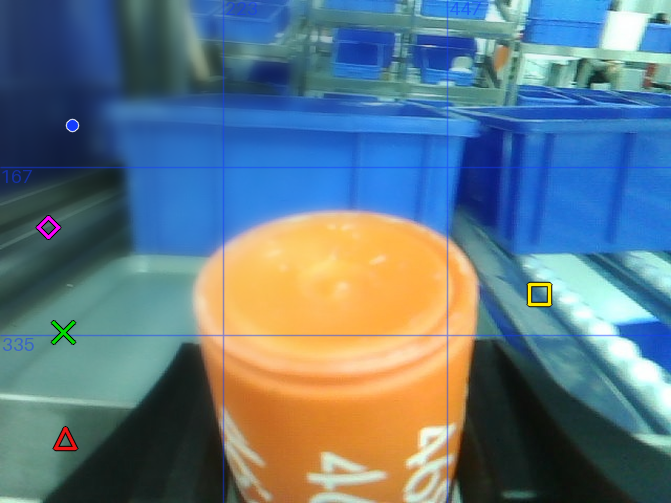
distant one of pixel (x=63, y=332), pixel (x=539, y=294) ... pixel (x=539, y=294)
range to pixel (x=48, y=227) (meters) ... 0.62
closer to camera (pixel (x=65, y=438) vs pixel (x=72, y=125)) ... pixel (x=65, y=438)
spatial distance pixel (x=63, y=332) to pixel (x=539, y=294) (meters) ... 0.41
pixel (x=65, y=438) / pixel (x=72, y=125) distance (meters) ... 0.75
